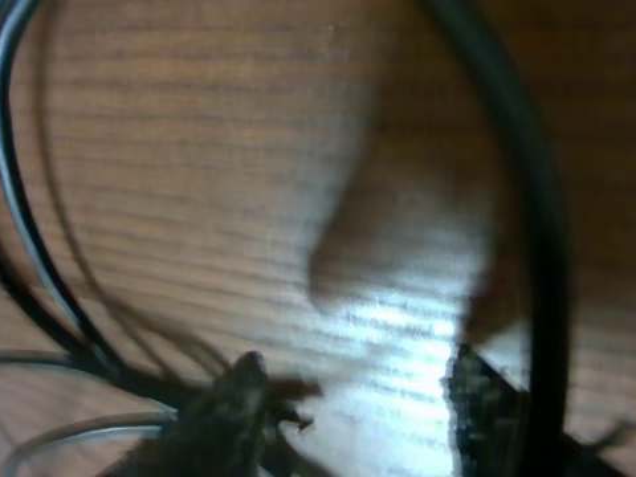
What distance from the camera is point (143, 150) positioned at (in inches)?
4.34

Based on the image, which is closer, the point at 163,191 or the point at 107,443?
the point at 163,191

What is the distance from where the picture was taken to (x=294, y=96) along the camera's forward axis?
0.090 metres

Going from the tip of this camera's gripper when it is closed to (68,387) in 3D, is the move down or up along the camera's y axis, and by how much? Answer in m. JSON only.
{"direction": "down", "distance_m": 0.023}

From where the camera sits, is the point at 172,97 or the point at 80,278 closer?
the point at 172,97

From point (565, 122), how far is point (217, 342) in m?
0.106

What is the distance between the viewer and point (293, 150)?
3.75 inches

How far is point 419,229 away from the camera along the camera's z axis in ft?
0.302

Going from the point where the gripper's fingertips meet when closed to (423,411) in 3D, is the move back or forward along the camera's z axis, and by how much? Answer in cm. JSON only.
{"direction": "forward", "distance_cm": 1.8}

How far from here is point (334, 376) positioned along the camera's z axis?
11.9 centimetres

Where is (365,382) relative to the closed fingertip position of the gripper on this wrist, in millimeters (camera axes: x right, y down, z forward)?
(7, 4, 21)

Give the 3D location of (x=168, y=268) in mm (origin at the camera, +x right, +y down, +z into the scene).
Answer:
(-42, 8, 125)

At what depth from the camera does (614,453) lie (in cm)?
9.7

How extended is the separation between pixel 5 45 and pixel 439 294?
0.123 m

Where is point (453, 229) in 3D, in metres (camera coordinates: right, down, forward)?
(0.029, -0.002, 0.089)

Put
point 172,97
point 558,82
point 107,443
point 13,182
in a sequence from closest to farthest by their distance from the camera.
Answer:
1. point 558,82
2. point 172,97
3. point 13,182
4. point 107,443

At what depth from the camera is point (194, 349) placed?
5.34 inches

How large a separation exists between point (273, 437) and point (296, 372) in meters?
0.032

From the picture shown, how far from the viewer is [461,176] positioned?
8.4 centimetres

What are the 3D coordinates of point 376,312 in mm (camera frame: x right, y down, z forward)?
(15, 18, 105)

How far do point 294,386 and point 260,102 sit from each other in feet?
0.262

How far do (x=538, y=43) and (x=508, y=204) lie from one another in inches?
1.16

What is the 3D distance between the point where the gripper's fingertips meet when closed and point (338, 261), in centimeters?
3.0

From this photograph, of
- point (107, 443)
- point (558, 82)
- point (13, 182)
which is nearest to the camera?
point (558, 82)

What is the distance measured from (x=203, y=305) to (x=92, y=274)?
4.0 cm

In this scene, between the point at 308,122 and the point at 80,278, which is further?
the point at 80,278

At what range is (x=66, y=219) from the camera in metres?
0.132
